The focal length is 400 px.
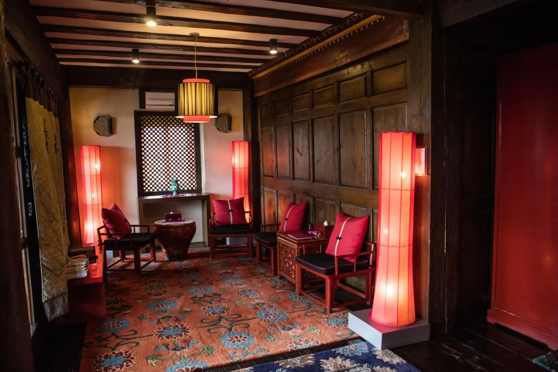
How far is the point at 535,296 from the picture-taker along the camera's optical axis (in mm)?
3279

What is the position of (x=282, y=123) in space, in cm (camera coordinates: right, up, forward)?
(5, 92, 587)

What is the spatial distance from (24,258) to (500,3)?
3.77 metres

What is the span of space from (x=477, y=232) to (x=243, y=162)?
12.9ft

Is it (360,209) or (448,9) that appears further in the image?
(360,209)

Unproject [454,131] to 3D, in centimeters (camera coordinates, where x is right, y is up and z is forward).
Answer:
(146, 45, 335)

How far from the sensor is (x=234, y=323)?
370 centimetres

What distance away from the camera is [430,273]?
3299 millimetres

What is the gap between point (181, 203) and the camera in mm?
7199

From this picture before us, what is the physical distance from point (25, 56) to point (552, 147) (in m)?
4.20

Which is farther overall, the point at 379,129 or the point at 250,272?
the point at 250,272

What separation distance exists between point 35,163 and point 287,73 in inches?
137

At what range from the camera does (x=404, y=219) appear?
3180mm

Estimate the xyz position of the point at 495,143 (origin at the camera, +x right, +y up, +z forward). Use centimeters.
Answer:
(196, 38, 366)

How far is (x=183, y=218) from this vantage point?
6320 millimetres

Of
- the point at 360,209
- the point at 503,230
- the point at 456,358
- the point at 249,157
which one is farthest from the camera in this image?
the point at 249,157

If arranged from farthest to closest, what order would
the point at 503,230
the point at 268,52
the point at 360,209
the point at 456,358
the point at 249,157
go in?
1. the point at 249,157
2. the point at 268,52
3. the point at 360,209
4. the point at 503,230
5. the point at 456,358

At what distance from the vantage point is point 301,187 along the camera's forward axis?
542cm

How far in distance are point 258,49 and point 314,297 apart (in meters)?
3.18

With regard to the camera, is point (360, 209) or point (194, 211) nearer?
point (360, 209)

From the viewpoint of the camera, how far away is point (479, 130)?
11.7ft

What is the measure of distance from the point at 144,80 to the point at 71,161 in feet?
5.19

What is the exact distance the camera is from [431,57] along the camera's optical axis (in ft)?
10.3
